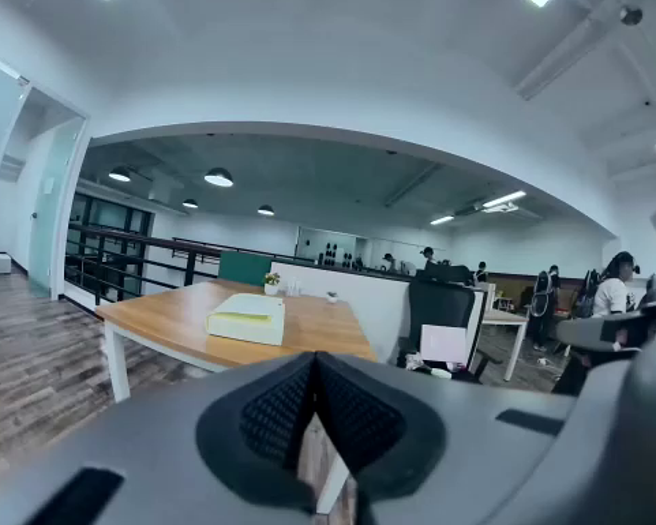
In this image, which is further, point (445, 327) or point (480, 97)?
point (480, 97)

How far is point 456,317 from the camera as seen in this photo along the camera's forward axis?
1378 millimetres

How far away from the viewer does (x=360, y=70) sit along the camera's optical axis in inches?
57.92

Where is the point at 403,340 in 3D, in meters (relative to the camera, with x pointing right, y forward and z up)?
(0.461, 1.195, -0.477)

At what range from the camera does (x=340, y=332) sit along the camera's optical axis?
0.840m

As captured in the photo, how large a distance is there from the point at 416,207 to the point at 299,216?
3.453 meters

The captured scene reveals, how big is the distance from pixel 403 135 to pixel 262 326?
178.5 cm

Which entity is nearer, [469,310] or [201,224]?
[469,310]

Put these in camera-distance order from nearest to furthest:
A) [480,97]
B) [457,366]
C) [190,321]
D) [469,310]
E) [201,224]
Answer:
[190,321] < [457,366] < [469,310] < [480,97] < [201,224]

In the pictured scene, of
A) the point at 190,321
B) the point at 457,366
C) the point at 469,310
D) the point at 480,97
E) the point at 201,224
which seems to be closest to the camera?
the point at 190,321

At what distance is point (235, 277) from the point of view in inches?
58.60

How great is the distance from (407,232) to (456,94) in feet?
14.590

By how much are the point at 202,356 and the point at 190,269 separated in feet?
4.618

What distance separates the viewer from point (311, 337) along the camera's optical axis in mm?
738

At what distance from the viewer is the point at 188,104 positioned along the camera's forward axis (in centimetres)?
147.4

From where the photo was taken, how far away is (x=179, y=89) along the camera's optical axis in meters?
1.462

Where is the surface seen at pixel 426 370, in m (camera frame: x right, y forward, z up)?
(0.615, 1.153, -0.673)

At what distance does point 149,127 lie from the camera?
146.3 cm

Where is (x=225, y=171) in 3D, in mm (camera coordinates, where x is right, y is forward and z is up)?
(-1754, 3106, 1577)

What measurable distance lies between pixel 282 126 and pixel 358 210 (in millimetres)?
4328

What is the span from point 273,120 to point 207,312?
1.614 m

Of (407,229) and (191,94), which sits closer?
(191,94)

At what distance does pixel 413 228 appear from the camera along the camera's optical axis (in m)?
5.766
